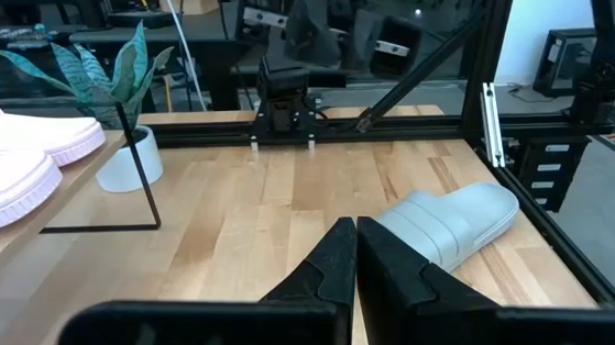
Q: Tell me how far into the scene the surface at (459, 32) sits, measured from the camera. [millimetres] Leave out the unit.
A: 605
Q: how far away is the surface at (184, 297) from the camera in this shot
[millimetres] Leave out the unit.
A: 402
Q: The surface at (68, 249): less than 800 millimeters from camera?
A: yes
